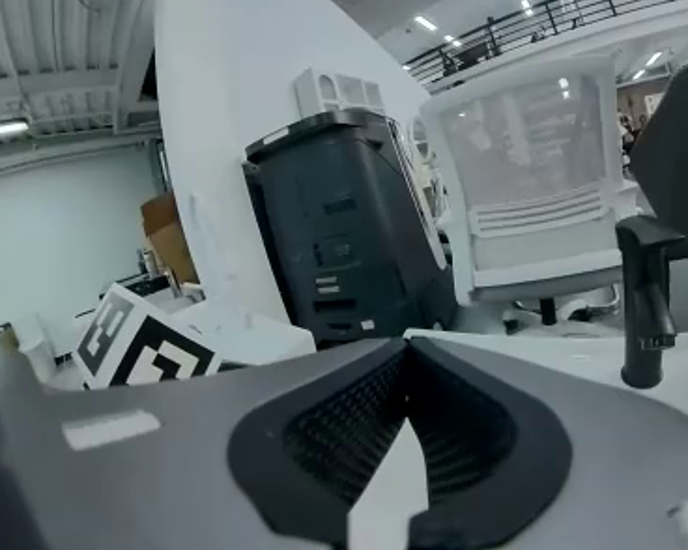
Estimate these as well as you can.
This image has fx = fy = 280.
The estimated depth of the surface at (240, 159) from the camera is 107 centimeters.
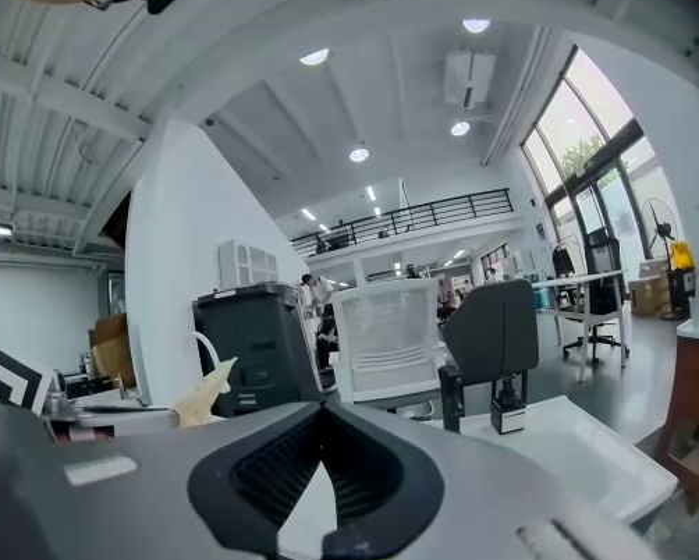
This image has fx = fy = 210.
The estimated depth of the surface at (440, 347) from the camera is 88 centimeters.
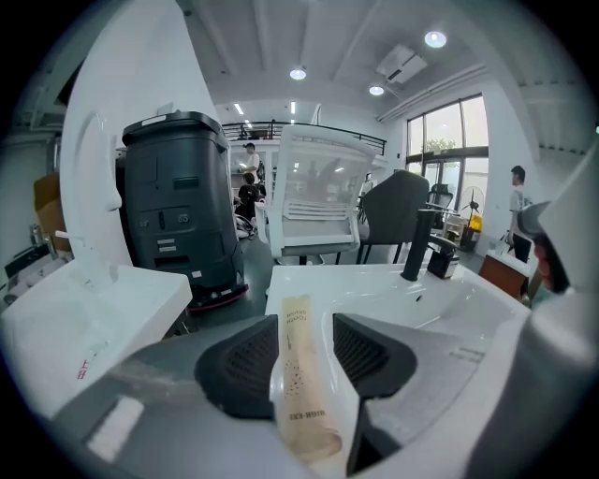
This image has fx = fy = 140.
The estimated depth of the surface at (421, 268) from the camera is 35 centimeters.
